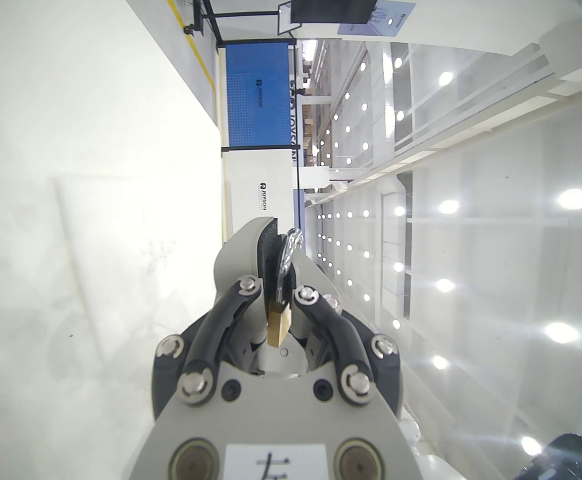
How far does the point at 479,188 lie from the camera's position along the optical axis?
520.6 cm

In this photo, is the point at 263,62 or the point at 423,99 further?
the point at 423,99

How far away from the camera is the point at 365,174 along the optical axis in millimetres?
7744

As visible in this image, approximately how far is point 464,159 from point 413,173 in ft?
5.105

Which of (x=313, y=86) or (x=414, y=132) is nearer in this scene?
(x=414, y=132)

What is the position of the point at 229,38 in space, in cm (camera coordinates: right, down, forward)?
(-69.0, -266.6, 272.6)

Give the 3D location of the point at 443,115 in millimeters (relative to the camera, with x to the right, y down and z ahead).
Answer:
(4451, -3453, 5719)

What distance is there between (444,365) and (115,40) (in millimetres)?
8529

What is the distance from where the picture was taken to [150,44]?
0.297 metres

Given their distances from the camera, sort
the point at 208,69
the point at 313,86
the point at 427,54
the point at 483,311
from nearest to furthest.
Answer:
the point at 208,69 → the point at 483,311 → the point at 427,54 → the point at 313,86

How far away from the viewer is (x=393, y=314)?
7.717 meters

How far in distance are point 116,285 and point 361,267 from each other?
953.0 cm

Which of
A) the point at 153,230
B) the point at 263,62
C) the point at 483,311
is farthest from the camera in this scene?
the point at 483,311

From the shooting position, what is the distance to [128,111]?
26.4cm

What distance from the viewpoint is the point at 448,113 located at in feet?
18.227

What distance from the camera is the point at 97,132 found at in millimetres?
217

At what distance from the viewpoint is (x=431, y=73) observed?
5.833 m

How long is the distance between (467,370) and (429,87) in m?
7.876

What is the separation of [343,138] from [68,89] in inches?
402.48

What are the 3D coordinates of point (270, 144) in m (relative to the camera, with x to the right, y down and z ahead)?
(-0.156, -1.336, 3.012)

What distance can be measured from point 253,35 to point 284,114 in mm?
1037

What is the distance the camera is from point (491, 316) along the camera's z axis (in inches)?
191.62

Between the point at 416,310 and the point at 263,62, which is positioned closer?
the point at 263,62
